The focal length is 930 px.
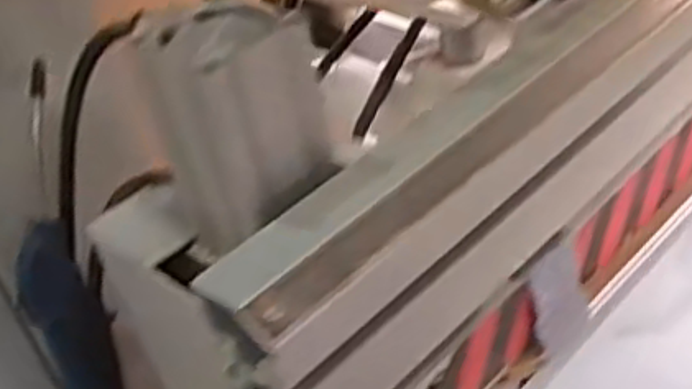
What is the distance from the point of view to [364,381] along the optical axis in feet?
1.533

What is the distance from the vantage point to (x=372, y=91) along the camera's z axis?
93.5 cm

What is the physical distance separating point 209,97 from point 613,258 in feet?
1.090

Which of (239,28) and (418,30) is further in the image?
(418,30)

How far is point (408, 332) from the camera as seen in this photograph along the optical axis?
48.2cm

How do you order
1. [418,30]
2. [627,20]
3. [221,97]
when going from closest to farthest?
[221,97], [627,20], [418,30]

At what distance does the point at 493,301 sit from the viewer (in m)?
0.537

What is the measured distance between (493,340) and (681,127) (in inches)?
8.99

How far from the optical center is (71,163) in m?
0.627

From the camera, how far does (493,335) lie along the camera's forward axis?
21.72 inches

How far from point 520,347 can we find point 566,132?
0.142m

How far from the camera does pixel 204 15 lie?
0.465m

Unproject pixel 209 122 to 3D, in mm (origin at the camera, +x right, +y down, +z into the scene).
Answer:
(-61, -32, 447)

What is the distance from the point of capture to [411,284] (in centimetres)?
47.3

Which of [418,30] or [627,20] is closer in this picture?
[627,20]

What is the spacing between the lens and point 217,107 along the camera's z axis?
0.439 meters

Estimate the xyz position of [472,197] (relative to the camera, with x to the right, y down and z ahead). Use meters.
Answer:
(0.067, 0.002, 0.487)

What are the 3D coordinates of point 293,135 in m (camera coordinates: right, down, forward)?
(-0.024, -0.028, 0.467)

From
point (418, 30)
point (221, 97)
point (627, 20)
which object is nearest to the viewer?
point (221, 97)

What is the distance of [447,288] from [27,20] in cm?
31.4

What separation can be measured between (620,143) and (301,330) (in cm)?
27.6

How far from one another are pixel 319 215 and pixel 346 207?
0.043 ft
